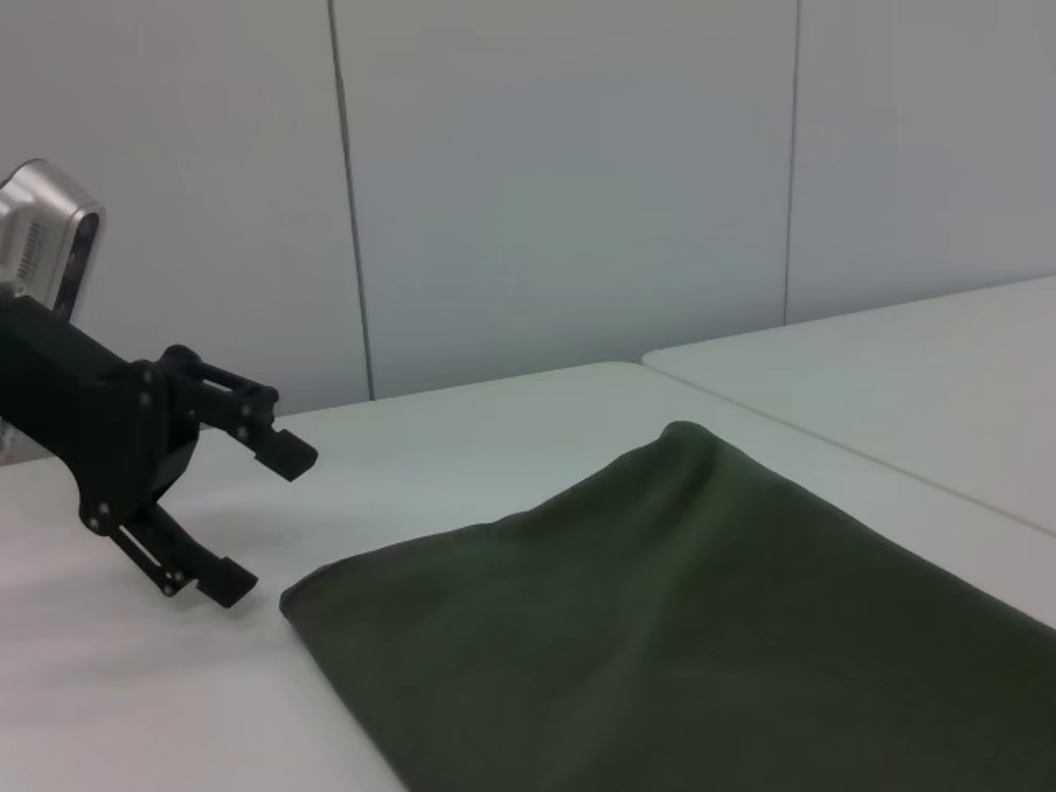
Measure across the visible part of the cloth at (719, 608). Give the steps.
Actual size ≈ 30.9 cm
Edge pixels: (282, 608), (1008, 608)
Size in the image = 1008 - 282 = 726 px
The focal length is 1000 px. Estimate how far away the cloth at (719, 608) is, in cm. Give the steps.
Distance = focal length × actual size / size in the image = 1000 × 30.9 / 726 = 42.6 cm
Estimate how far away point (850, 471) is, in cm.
57.5
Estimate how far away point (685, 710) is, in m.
0.35
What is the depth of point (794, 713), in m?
0.35
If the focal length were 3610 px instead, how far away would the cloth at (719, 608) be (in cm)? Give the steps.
Distance = focal length × actual size / size in the image = 3610 × 30.9 / 726 = 153.6 cm
